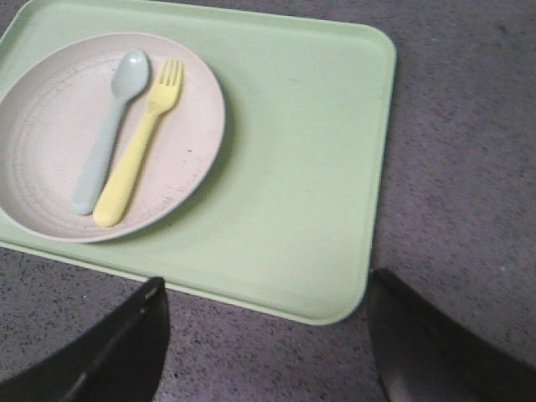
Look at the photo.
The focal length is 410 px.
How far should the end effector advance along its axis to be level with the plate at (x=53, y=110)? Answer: about 0.273 m
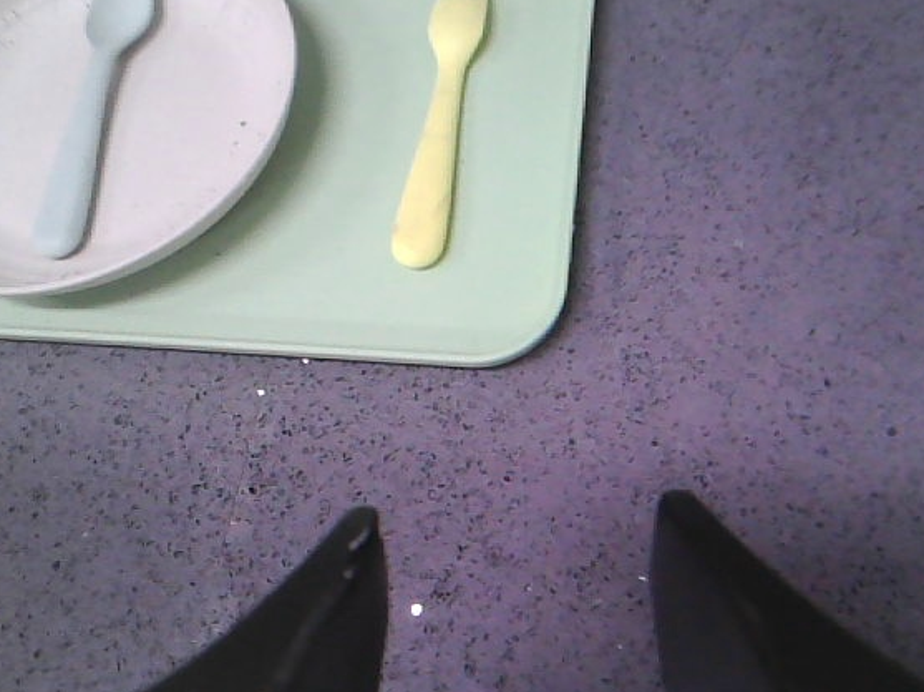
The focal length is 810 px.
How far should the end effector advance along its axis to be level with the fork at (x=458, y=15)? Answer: about 0.309 m
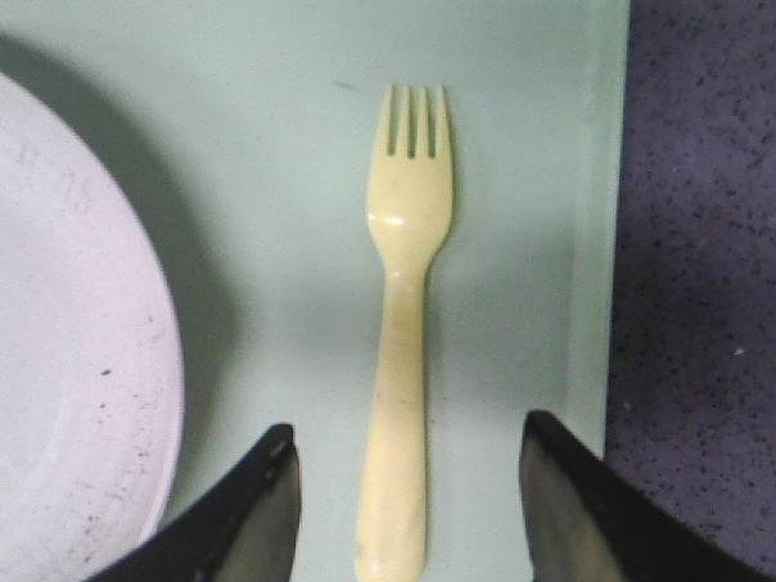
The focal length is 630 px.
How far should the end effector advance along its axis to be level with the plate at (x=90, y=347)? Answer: about 0.078 m
